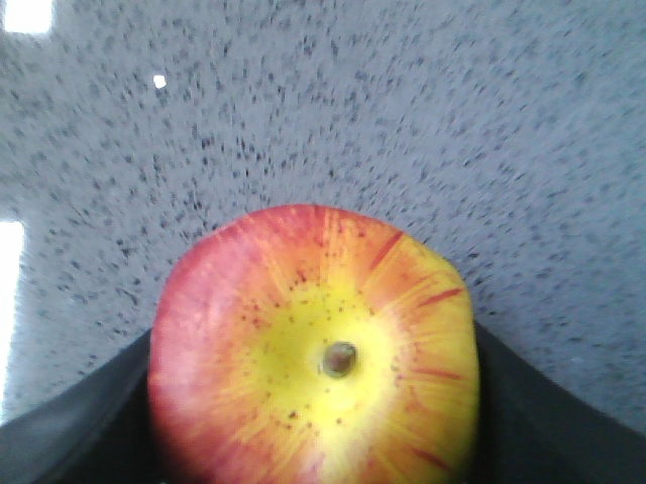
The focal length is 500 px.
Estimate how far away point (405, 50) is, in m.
0.200
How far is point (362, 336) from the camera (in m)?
0.094
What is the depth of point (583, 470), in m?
0.060
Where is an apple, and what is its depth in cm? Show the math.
Pixel: (315, 360)
Edges: (151, 344), (474, 344)
Span in the image = 474 - 151 = 323 px
Real span ≈ 6.2 cm
Depth = focal length × real span / span in the image = 500 × 6.2 / 323 = 9.6 cm
